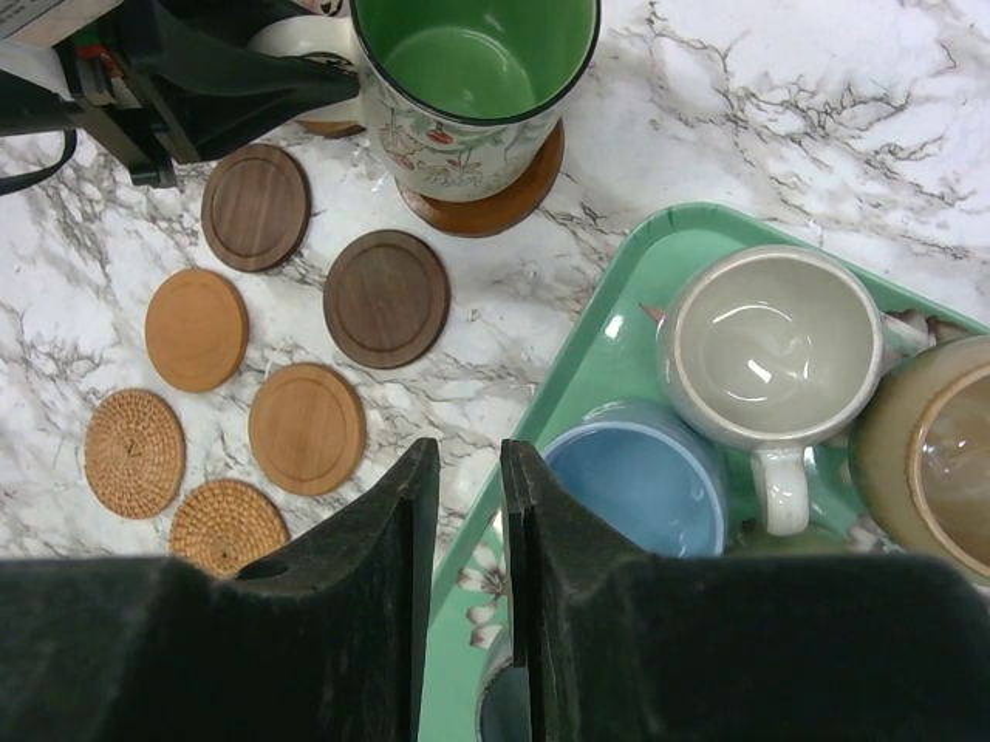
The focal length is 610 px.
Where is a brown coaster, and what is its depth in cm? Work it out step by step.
Position in the image: (135, 444)
Endpoints: (134, 390), (134, 518)
Span in the image = 518 - 390 = 128 px
True span ≈ 9.8 cm
Depth = focal length * true span / span in the image = 610 * 9.8 / 128 = 46.7 cm
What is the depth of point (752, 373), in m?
0.323
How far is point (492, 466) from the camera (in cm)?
37.7
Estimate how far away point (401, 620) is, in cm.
8.7
